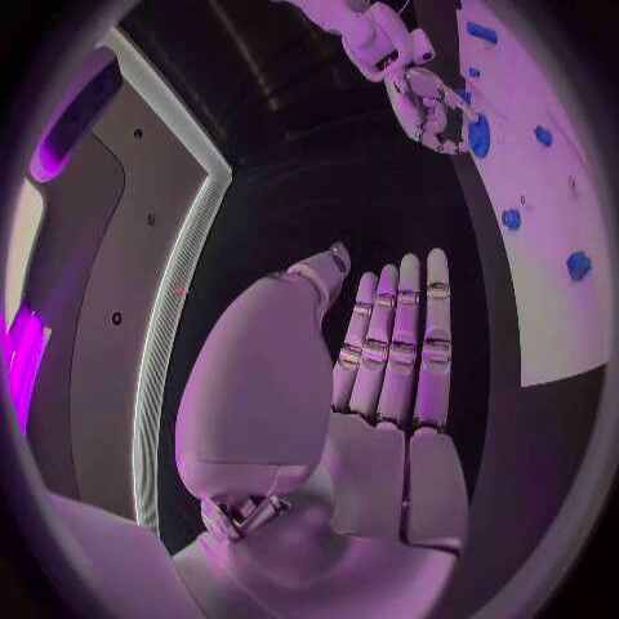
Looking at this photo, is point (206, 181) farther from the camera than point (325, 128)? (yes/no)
yes
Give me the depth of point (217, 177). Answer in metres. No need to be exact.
~1.3 metres
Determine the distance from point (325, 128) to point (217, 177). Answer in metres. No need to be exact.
~1.0 metres
